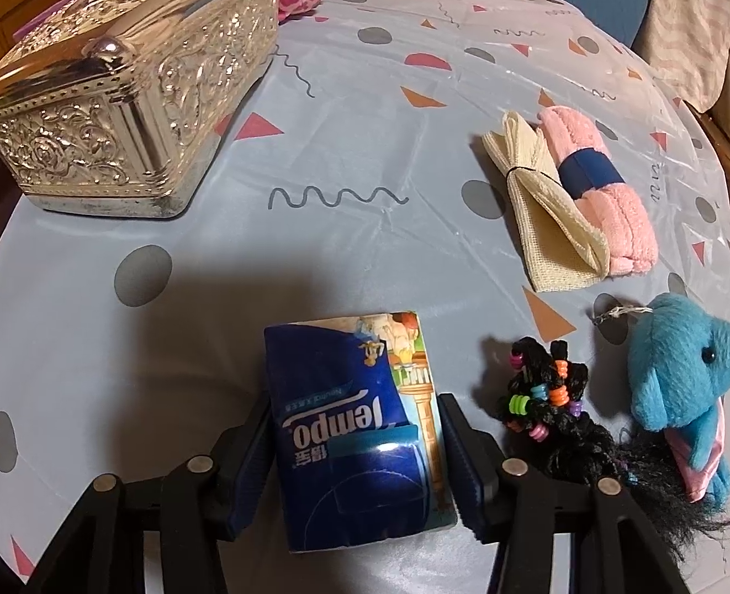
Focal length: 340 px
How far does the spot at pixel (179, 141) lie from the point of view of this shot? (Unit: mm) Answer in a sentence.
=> I'd say 114 millimetres.
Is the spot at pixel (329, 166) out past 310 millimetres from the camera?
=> Nope
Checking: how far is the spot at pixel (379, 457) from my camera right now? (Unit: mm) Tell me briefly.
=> 88 millimetres from the camera.
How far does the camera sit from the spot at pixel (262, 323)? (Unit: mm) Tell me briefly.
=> About 128 millimetres from the camera.
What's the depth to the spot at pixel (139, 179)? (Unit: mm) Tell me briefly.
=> 110 millimetres.
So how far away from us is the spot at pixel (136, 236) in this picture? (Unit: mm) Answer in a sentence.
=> The depth is 135 millimetres.
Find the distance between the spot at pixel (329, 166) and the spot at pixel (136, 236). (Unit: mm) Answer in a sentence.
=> That's roughly 103 millimetres.
